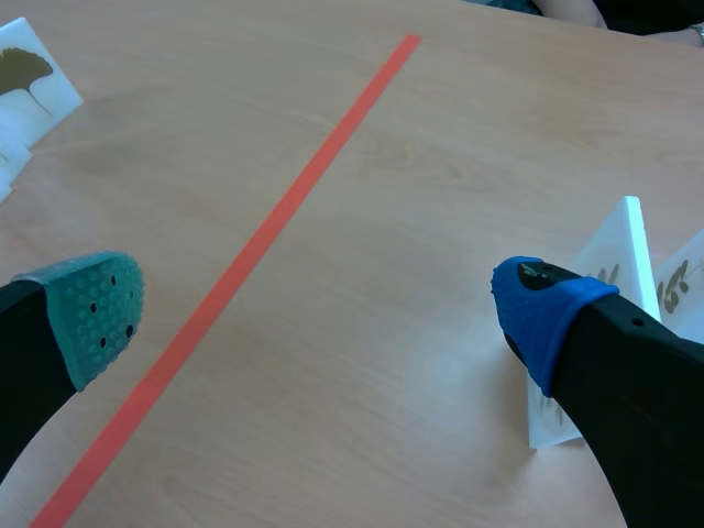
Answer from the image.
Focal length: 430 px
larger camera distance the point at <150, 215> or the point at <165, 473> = point at <150, 215>
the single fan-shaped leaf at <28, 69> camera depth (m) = 0.429
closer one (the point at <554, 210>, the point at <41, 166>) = point at <554, 210>
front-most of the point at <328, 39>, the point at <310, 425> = point at <310, 425>
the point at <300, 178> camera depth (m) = 0.419
